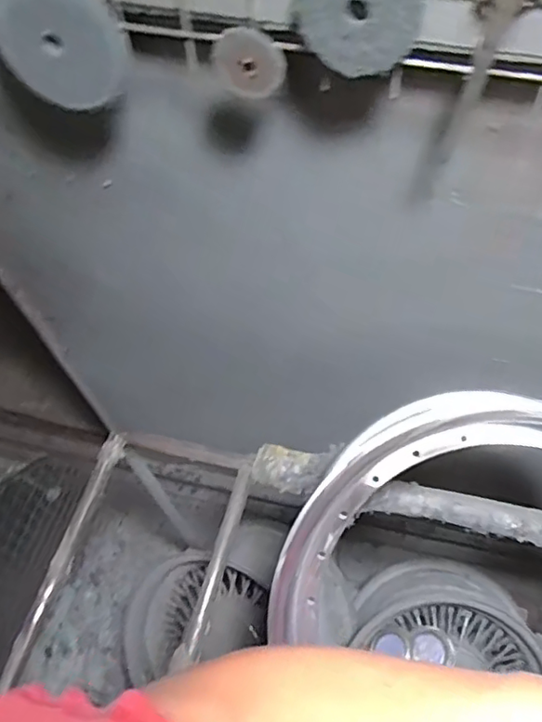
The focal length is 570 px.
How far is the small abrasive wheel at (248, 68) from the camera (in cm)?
45.3
